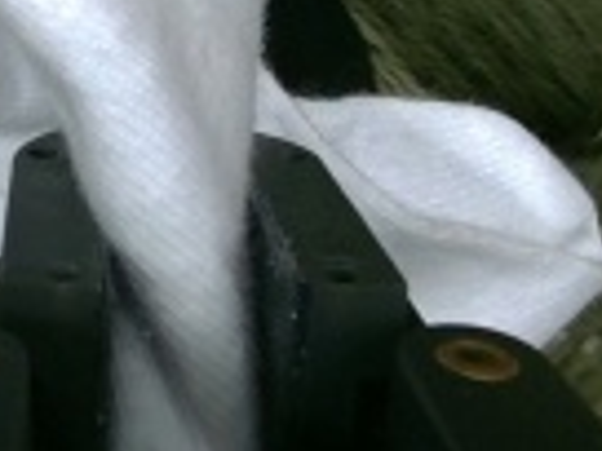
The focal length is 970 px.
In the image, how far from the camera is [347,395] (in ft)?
0.271

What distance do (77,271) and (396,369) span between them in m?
0.026

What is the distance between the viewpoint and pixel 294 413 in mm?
83

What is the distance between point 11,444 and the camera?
0.201ft

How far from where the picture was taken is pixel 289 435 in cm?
8.4

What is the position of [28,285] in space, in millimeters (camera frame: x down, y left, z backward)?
(5, 22, -76)

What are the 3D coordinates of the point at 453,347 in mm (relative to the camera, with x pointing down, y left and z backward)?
(9, -11, -79)

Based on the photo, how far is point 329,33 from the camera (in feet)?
0.817

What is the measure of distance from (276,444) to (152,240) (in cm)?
2.0

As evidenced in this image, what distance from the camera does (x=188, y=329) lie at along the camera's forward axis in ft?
0.287

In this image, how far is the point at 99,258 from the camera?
0.081 meters

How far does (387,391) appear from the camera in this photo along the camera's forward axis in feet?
0.254

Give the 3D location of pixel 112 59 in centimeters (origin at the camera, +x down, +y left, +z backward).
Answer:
(-1.4, 1.6, -7.9)

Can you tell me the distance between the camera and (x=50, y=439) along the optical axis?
7.8cm
